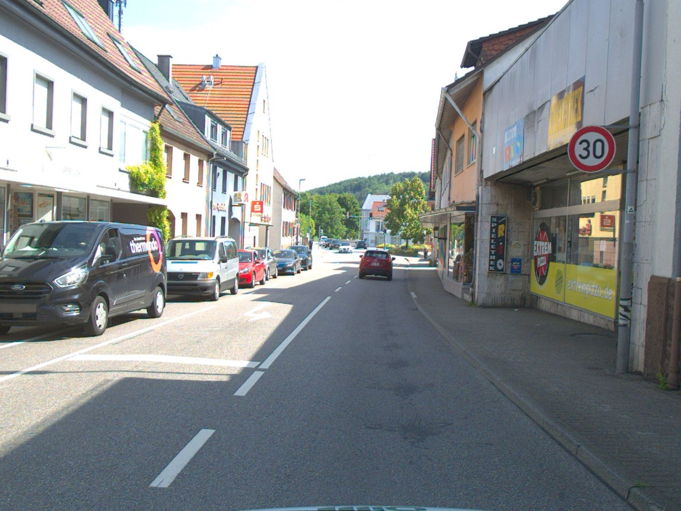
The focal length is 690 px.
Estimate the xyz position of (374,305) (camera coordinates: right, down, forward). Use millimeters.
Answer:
(1016, 1445, 20642)

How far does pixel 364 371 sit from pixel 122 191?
14.5 metres

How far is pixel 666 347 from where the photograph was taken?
8.46m

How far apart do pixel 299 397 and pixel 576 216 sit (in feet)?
38.3

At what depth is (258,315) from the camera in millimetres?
16035

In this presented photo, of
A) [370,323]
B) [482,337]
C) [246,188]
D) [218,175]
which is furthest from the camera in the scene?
[246,188]

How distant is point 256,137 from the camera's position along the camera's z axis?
47.1 meters

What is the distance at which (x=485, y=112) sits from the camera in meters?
20.7

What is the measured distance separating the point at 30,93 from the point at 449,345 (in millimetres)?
11995

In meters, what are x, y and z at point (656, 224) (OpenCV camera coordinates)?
(4.10, -0.38, 8.94)

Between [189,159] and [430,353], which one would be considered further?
[189,159]

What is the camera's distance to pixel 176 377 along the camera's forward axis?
818 cm

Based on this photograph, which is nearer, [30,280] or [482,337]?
[30,280]

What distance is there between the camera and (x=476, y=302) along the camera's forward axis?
2104cm

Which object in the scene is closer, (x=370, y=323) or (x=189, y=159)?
(x=370, y=323)

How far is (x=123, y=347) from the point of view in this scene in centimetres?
1057

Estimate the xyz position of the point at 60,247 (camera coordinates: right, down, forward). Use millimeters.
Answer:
(-5508, -154, 13478)

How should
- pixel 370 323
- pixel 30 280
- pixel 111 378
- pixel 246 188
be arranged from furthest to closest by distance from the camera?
pixel 246 188 > pixel 370 323 > pixel 30 280 > pixel 111 378

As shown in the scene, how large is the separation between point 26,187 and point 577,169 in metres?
13.4

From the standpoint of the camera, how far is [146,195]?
23585 millimetres

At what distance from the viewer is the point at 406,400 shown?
745cm

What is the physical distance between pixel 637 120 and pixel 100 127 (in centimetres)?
1781

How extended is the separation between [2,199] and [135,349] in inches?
364
